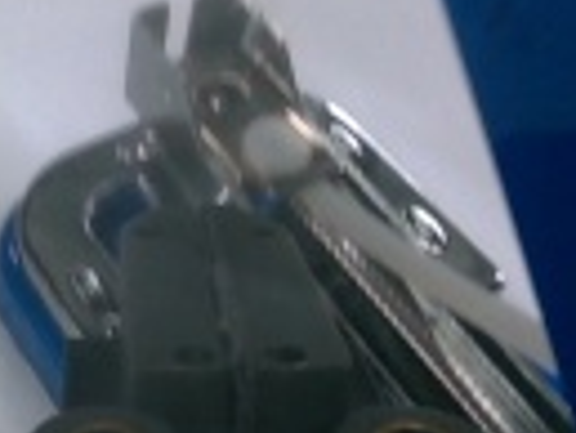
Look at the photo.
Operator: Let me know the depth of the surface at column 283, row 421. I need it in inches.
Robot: around 2.9 in
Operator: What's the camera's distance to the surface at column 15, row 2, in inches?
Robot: around 6.9 in
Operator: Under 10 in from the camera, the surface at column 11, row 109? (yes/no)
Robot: yes
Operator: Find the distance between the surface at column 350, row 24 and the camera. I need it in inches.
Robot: around 7.2 in
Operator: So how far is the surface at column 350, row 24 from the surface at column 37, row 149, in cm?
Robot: around 6.4 cm
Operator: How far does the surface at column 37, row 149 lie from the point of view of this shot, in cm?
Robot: around 15.2 cm
